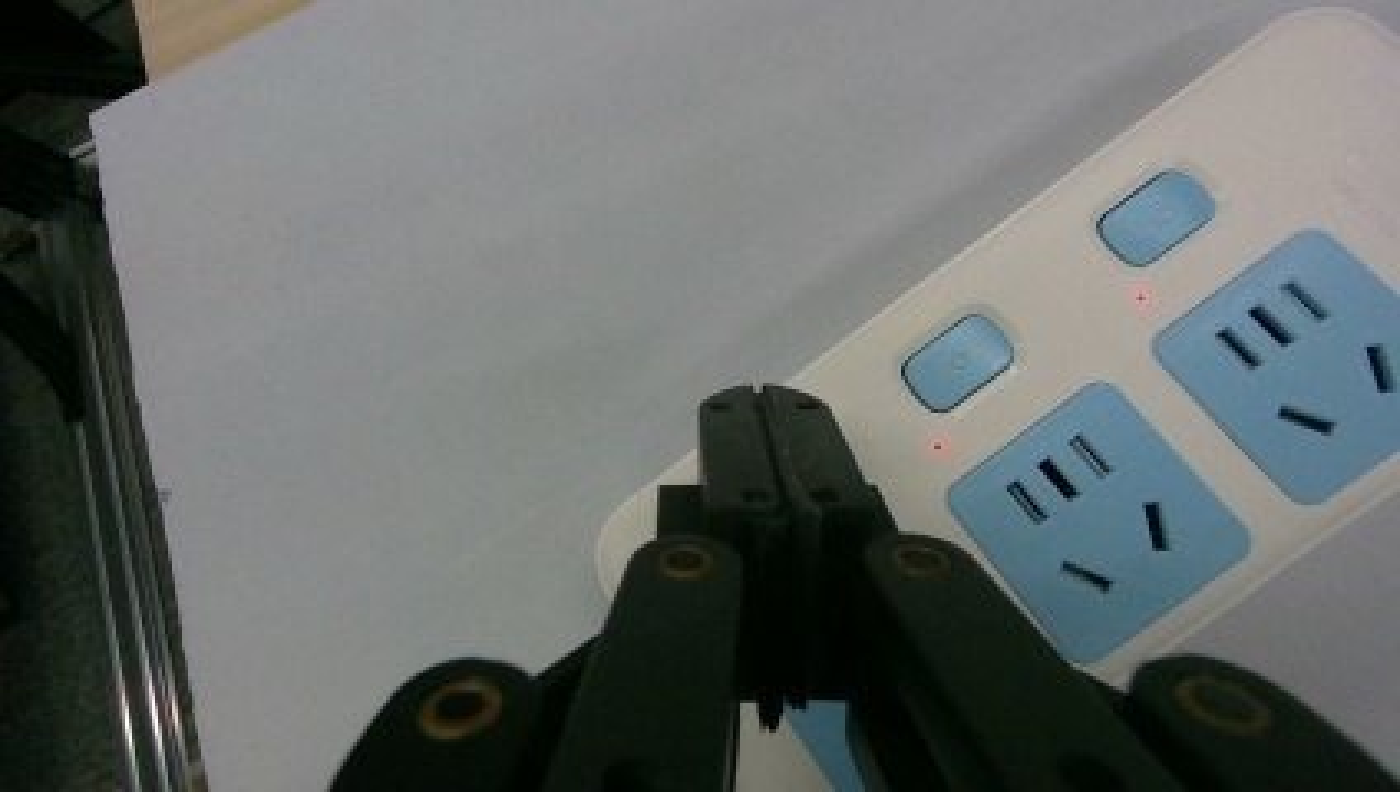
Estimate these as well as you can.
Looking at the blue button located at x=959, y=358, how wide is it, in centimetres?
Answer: Around 1.1 cm, I'd say.
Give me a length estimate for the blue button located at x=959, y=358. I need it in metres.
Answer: Probably 0.019 m.
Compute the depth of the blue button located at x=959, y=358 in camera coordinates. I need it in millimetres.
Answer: Maybe 124 mm.
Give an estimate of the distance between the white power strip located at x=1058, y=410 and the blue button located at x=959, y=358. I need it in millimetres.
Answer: 18 mm or so.
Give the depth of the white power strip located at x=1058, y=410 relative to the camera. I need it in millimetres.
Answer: The depth is 119 mm.
